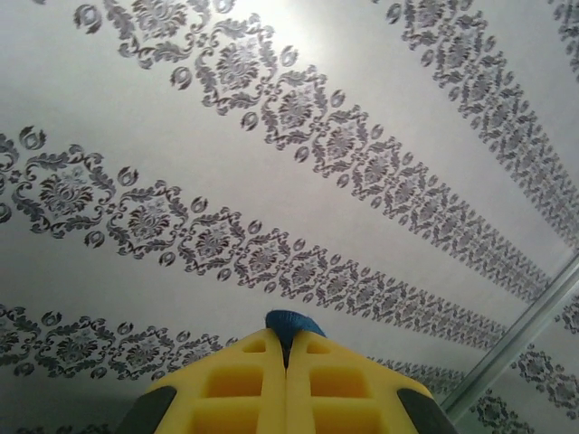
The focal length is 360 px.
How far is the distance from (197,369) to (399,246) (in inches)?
16.05

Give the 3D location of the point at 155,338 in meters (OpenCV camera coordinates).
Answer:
(-0.123, 0.114, 0.339)

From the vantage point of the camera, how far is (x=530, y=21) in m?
0.359

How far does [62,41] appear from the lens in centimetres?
19.9

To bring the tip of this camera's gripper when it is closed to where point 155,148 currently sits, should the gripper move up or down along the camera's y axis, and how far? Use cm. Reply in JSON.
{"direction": "up", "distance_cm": 8.5}

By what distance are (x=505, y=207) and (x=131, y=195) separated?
19.84 inches

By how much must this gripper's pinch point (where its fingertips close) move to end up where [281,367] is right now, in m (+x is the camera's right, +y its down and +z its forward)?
(-0.001, -0.005, -0.022)

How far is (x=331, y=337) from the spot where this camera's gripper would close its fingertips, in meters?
0.410

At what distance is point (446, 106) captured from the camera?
0.363m

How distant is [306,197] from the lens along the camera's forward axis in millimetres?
339

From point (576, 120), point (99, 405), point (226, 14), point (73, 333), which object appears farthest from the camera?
point (576, 120)

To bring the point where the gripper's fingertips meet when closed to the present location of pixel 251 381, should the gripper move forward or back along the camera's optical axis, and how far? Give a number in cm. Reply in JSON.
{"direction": "back", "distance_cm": 2.1}

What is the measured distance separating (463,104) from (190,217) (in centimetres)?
30.3

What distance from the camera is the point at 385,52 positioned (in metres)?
0.300

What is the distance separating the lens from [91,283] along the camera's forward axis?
28.2 centimetres

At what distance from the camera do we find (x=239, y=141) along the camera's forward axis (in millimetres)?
279

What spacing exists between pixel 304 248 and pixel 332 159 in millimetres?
97

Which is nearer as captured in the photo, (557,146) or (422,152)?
(422,152)

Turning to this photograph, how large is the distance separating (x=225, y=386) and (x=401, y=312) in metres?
0.502

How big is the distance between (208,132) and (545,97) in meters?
0.420

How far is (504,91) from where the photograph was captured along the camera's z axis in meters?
0.392

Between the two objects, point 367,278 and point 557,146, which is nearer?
point 367,278

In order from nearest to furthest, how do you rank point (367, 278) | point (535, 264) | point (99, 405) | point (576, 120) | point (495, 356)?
point (99, 405) → point (367, 278) → point (576, 120) → point (535, 264) → point (495, 356)

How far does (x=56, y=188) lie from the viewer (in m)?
0.236

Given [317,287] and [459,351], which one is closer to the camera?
[317,287]

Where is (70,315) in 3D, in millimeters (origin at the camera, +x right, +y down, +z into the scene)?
(-173, 77, 286)

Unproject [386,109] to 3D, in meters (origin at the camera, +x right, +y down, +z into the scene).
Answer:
(0.096, -0.103, 0.331)
